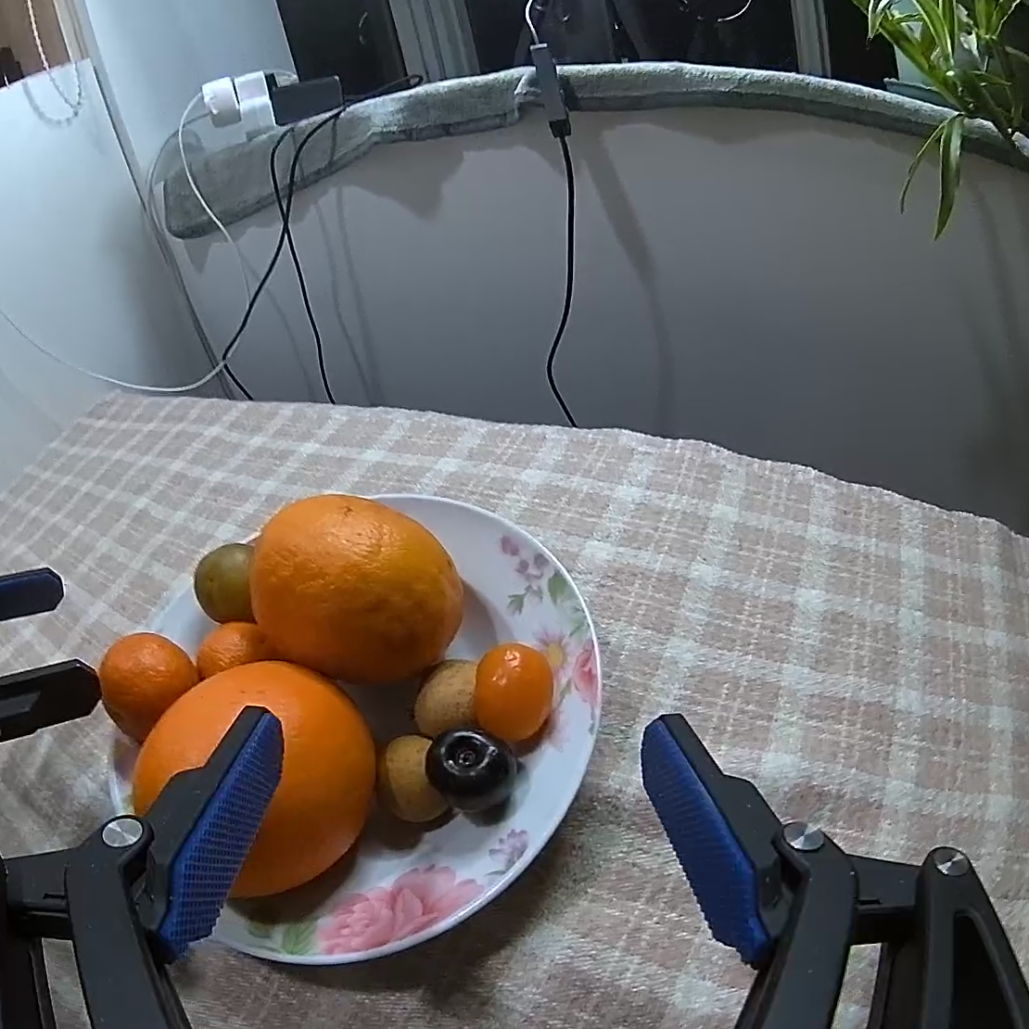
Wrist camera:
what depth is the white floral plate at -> 0.141 metres
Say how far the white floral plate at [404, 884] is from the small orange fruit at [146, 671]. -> 0.108 metres
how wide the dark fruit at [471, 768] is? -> 0.024 metres
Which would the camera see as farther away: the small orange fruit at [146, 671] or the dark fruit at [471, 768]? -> the small orange fruit
